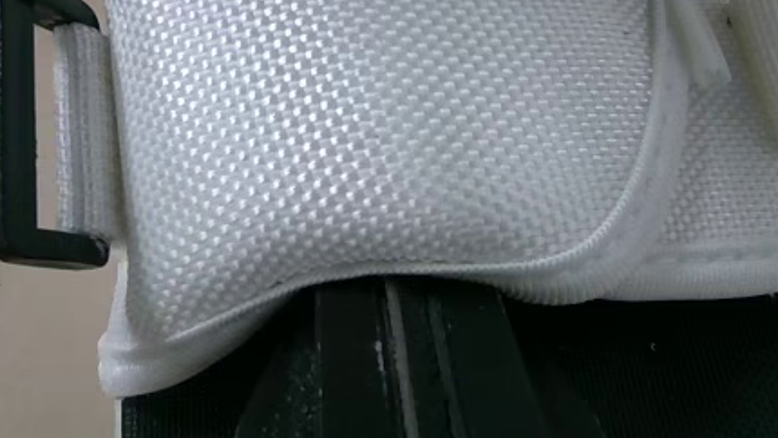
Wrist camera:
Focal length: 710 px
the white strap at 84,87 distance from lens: 8.4 cm
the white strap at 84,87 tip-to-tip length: 2.6 cm
